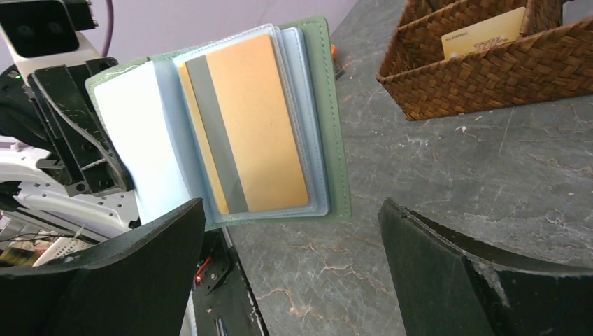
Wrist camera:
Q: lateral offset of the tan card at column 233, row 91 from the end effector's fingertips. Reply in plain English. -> For the fingers to line up with the tan card at column 233, row 91, the hand should shift 28 mm to the left.
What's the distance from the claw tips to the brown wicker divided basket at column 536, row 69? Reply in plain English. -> The brown wicker divided basket at column 536, row 69 is located 256 mm from the end effector's fingertips.
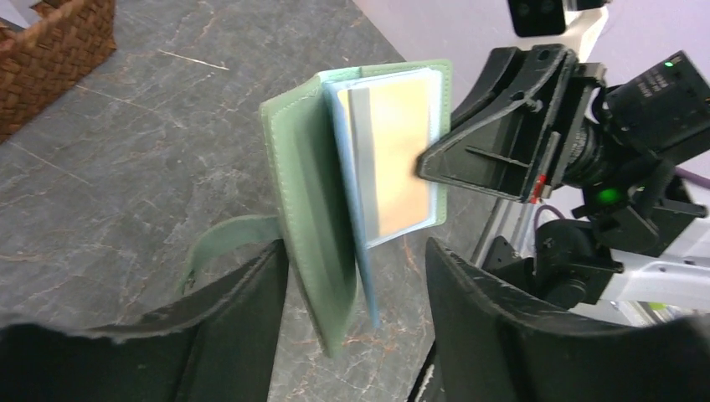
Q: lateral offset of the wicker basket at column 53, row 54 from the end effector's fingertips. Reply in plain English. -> For the fingers to line up with the wicker basket, the hand should shift 205 mm to the left.
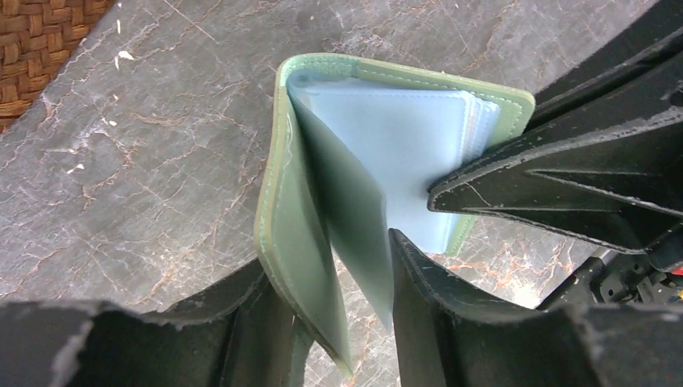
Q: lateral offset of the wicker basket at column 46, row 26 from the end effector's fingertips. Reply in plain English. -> For the fingers to line up with the wicker basket, the hand should shift 148 mm to the left.
